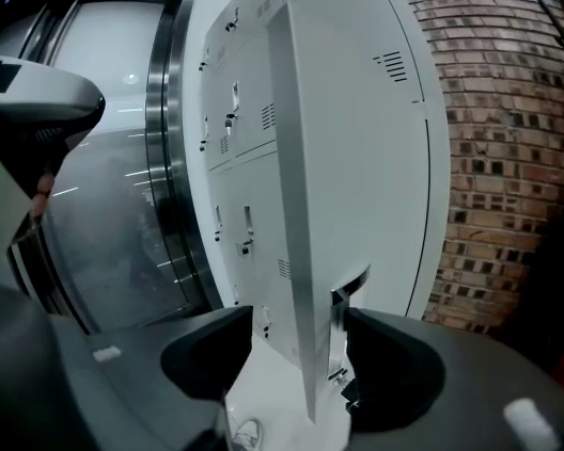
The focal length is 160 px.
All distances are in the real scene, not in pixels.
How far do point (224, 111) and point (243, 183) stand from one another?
12.17 inches

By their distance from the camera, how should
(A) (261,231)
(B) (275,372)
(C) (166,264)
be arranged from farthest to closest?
(C) (166,264)
(B) (275,372)
(A) (261,231)

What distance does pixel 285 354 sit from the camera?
67.8 centimetres

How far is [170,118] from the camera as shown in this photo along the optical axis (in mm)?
627

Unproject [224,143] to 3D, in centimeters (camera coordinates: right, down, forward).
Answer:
(-22.7, -32.0, 58.6)

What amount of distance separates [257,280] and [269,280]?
0.09 m

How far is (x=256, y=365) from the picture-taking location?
0.68 meters

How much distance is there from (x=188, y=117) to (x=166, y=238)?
664mm

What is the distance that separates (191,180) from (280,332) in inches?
32.56

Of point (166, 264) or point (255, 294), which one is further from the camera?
point (166, 264)

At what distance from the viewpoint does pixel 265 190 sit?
1.533 feet

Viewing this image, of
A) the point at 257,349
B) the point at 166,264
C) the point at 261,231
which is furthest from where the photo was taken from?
the point at 166,264

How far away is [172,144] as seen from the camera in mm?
659

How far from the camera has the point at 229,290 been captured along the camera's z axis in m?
0.92

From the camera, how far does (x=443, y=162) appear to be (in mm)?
155

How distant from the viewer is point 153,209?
798mm

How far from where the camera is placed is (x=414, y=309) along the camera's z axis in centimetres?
22.5

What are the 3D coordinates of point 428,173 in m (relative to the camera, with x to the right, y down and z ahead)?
(0.212, -0.080, 0.176)

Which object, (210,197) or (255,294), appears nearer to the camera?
(255,294)

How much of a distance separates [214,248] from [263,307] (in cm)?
40.7

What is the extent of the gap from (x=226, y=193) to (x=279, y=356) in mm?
849

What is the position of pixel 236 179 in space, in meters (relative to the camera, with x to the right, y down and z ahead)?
(-0.167, -0.168, 0.577)
